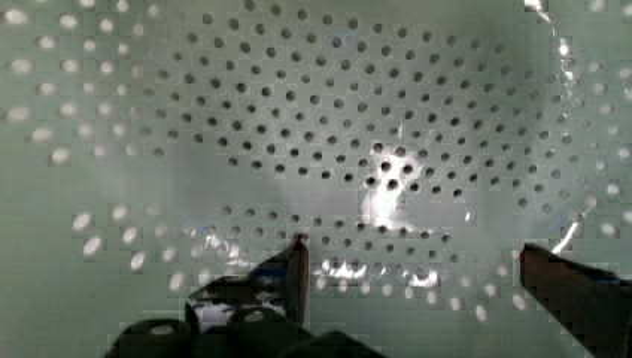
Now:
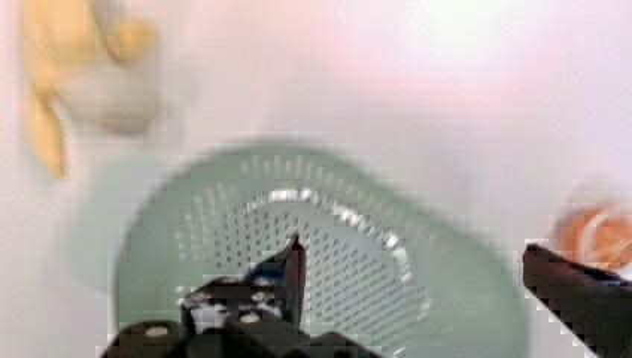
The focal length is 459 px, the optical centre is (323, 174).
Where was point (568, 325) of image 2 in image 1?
on the gripper
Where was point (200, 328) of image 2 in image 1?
on the gripper
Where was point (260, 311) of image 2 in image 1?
on the gripper
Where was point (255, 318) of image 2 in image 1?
on the gripper
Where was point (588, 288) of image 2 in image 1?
on the gripper
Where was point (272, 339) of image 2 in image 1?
on the gripper
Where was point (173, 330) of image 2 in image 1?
on the gripper
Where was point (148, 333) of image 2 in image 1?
on the gripper
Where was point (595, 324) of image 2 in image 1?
on the gripper
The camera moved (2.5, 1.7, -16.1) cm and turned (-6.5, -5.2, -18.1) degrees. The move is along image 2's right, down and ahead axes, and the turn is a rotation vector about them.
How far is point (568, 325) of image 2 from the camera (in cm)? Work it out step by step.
Match in image 1: it moves with the camera, so can't triangulate
Depth by eye ≈ 14.2 cm
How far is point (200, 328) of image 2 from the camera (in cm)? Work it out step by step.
Match in image 1: it moves with the camera, so can't triangulate
Depth by eye ≈ 10.5 cm
